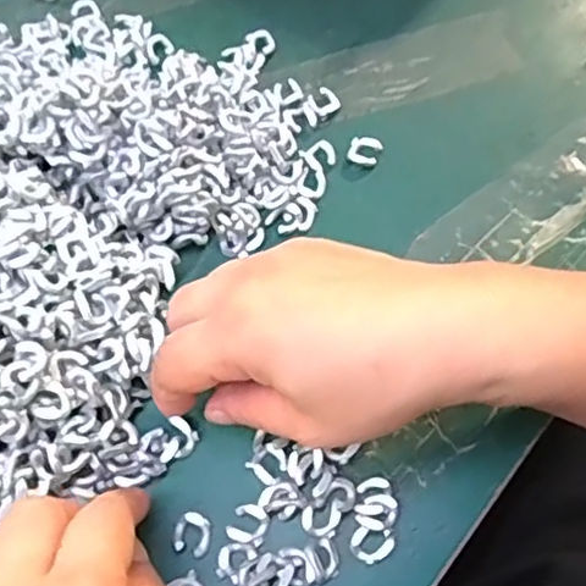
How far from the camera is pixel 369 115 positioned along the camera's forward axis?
35.7 centimetres

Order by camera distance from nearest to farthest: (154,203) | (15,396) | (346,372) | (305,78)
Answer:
1. (346,372)
2. (15,396)
3. (154,203)
4. (305,78)

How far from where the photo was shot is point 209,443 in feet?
0.95

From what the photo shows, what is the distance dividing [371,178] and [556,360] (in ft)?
0.51

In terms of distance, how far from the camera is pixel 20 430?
0.883 feet

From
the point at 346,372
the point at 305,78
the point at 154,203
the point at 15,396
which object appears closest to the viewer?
the point at 346,372

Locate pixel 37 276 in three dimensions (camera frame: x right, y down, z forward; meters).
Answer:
(-0.101, -0.006, 0.286)

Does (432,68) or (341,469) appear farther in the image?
(432,68)

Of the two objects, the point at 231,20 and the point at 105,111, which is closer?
the point at 105,111

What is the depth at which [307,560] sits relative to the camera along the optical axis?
0.27m

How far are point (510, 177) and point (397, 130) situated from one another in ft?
0.20

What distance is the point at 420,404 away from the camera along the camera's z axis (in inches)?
8.79

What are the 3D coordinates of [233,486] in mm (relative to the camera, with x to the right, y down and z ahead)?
(-24, 78, 282)

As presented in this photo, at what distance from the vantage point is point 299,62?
0.37m

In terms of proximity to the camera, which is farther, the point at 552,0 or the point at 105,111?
the point at 552,0

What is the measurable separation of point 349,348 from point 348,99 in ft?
0.60

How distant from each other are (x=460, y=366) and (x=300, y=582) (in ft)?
0.37

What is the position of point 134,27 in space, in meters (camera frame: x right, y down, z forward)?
(-0.082, -0.139, 0.383)

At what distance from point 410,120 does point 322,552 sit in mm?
212

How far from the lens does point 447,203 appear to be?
334 millimetres

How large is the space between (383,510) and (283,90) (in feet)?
0.70

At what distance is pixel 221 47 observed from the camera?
1.242 feet

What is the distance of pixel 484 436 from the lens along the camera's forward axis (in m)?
0.29
